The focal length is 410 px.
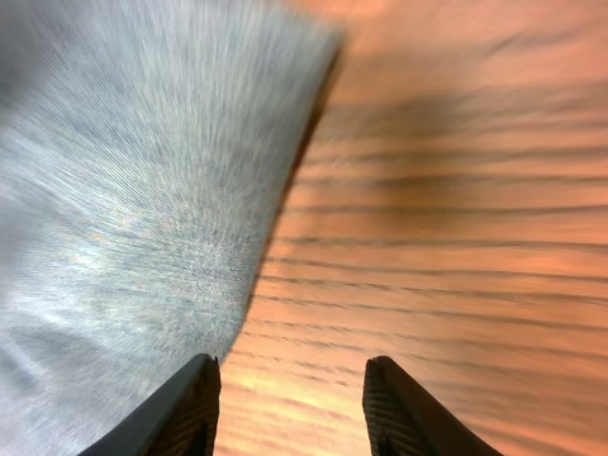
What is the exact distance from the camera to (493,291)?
12.8cm

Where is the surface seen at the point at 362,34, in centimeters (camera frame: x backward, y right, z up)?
(-11.8, 1.7, 5.5)

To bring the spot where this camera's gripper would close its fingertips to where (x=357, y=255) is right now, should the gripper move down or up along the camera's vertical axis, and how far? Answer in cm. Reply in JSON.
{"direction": "up", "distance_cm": 2.6}

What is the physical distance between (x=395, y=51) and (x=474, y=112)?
0.03 m

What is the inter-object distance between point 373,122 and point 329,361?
0.08 m

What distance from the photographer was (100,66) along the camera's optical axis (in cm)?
13.6

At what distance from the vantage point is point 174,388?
0.241ft

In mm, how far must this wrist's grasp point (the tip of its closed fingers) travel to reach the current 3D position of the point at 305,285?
48

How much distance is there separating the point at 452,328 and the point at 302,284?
51mm

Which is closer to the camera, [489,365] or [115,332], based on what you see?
[489,365]

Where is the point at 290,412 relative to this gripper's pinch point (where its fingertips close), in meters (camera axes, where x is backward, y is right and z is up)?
(-0.060, -0.002, -0.035)

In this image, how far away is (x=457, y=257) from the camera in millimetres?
128

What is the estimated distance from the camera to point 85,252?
0.16m

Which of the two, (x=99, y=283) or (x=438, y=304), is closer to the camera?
(x=438, y=304)

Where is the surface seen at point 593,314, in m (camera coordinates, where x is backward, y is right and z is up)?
(-0.124, 0.086, -0.026)

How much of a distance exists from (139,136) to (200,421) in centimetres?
9.9

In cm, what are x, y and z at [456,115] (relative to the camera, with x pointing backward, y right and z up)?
(-11.8, 4.3, 3.2)

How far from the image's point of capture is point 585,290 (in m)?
0.12

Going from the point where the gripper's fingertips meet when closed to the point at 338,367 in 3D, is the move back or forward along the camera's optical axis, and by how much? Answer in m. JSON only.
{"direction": "forward", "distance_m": 0.051}

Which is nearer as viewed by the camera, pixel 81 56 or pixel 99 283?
pixel 81 56

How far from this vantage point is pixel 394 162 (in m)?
0.12

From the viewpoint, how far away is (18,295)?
0.17 meters

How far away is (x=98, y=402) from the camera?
17.2 centimetres

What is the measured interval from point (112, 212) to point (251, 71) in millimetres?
73

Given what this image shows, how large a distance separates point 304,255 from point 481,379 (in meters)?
0.07
